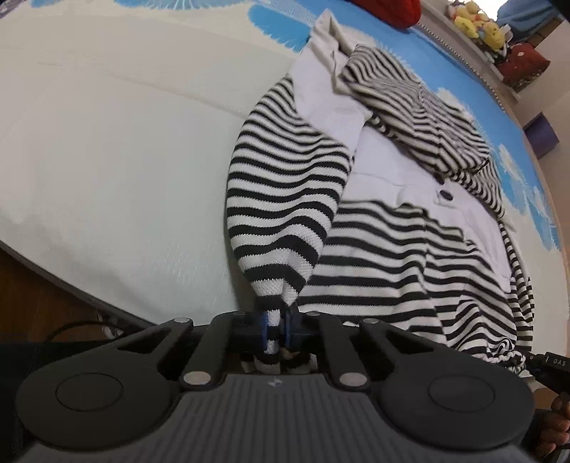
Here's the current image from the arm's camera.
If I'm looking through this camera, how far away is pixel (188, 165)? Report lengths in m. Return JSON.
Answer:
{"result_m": 0.190}
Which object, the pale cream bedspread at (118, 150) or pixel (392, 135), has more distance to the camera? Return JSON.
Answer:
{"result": "pixel (392, 135)"}
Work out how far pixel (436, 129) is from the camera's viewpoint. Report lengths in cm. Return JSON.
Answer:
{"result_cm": 29.9}
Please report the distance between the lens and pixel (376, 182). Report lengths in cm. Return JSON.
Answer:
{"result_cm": 24.0}
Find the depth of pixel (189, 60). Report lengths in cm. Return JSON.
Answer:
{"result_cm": 23.1}
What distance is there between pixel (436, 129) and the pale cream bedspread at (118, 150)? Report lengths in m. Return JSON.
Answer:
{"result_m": 0.375}
